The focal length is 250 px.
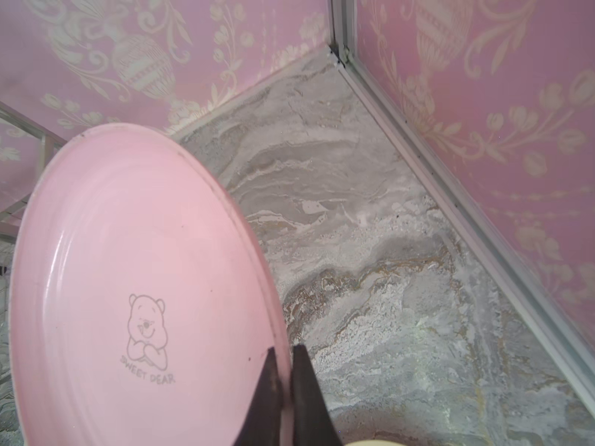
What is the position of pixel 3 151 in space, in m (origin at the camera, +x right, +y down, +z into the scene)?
(-0.487, -0.111, 0.386)

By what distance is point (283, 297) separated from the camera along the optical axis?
328 mm

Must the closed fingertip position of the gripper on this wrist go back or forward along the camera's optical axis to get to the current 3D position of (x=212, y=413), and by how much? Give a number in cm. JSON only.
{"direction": "forward", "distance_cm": 2.9}

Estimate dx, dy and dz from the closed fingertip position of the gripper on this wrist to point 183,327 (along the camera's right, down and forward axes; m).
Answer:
(-0.056, 0.004, 0.037)

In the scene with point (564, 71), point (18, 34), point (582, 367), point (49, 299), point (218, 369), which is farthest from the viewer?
point (18, 34)

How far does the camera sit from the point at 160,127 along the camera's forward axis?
1.536 ft

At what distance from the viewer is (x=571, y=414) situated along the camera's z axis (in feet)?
0.786

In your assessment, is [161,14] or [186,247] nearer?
[186,247]

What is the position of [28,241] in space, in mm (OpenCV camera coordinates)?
(-172, 11, 150)

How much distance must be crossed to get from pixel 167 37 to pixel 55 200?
0.332 m

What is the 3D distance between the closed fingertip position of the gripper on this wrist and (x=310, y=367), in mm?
18

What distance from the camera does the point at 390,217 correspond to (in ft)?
1.081

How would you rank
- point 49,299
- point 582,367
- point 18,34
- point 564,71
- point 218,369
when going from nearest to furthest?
point 218,369 < point 49,299 < point 564,71 < point 582,367 < point 18,34

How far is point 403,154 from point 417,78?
0.323 ft

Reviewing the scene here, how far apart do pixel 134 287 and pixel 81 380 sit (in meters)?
0.070

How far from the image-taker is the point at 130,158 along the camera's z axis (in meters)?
0.129

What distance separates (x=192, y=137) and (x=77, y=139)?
0.359m

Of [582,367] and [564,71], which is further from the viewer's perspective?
[582,367]

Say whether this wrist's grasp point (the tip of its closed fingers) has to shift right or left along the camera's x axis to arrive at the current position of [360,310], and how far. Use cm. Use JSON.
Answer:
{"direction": "right", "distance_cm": 8.0}

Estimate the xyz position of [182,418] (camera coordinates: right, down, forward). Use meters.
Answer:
(-0.062, 0.098, 0.133)

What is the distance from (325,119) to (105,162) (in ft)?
1.089

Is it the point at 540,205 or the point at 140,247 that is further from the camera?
the point at 540,205

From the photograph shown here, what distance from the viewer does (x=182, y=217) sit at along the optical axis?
0.125m

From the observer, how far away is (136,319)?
14.5 cm

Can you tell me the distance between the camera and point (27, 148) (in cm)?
39.6

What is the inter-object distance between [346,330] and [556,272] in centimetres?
23.0

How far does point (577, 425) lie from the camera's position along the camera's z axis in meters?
0.237
